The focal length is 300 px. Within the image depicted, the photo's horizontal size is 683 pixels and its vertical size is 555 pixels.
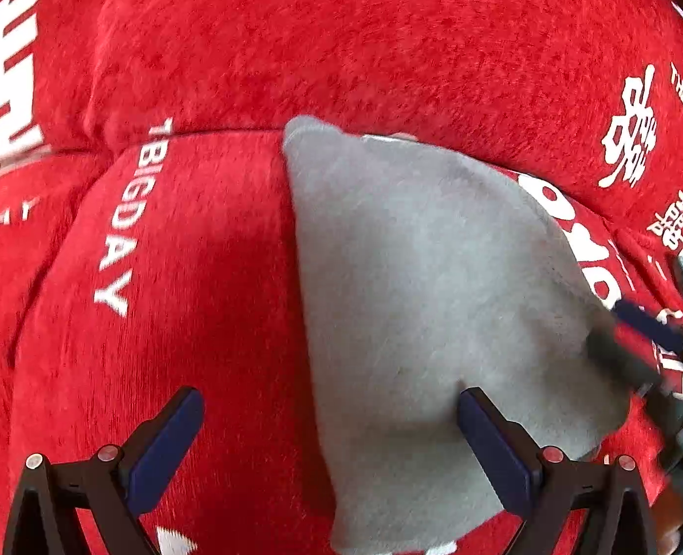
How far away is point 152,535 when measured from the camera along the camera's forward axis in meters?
0.10

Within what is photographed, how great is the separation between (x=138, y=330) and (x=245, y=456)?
10.0 cm

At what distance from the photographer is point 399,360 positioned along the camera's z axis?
125 millimetres

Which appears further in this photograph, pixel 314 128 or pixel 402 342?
pixel 314 128

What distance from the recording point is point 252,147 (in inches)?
10.25

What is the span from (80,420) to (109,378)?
3.7 cm

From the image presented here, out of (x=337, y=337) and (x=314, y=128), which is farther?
(x=314, y=128)

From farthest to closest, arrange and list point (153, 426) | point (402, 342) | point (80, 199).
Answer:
point (80, 199) → point (402, 342) → point (153, 426)

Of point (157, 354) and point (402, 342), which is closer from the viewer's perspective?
point (402, 342)

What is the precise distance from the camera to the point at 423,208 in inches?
6.99

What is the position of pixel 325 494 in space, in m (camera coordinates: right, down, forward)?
(-0.007, 0.111, 0.129)

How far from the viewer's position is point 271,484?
0.415 feet

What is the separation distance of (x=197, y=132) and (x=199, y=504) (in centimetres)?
31.4

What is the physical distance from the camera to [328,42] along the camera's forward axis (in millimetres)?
191

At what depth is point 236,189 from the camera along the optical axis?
0.23 m

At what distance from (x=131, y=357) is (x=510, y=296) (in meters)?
0.23

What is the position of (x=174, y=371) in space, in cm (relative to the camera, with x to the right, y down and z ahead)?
(-9.4, 5.2, 14.7)

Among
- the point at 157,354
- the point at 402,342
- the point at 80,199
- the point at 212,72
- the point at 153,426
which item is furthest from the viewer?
the point at 80,199

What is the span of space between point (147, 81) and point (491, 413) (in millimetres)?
339

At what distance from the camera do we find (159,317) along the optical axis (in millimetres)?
162

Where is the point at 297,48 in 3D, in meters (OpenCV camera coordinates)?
(-0.032, -0.187, 0.194)

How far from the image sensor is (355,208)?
0.17 metres

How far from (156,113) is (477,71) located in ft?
1.00
